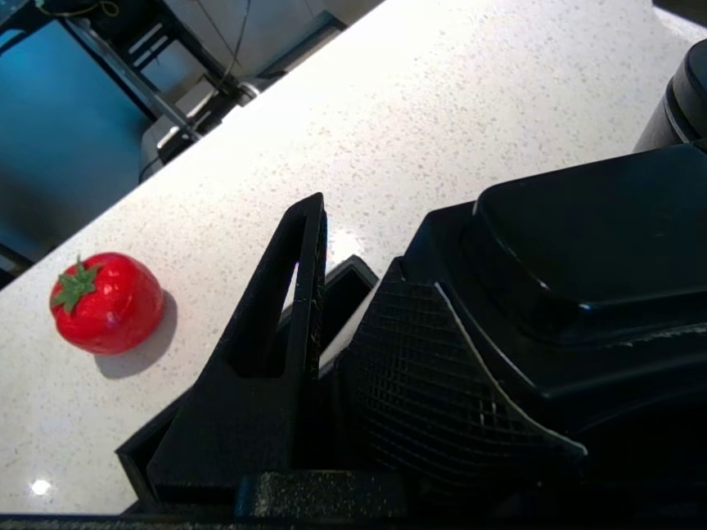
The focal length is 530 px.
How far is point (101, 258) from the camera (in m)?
0.403
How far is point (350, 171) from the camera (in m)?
0.454
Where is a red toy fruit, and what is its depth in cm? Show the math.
Pixel: (105, 313)
Edge pixels: (68, 266), (143, 341)
Span in pixels = sqrt((143 - 68)^2 + (341 - 266)^2) = 106 px
Real span: about 8.1 cm
Depth = focal length * real span / span in pixels = 530 * 8.1 / 106 = 40.5 cm
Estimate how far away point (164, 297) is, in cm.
44.6
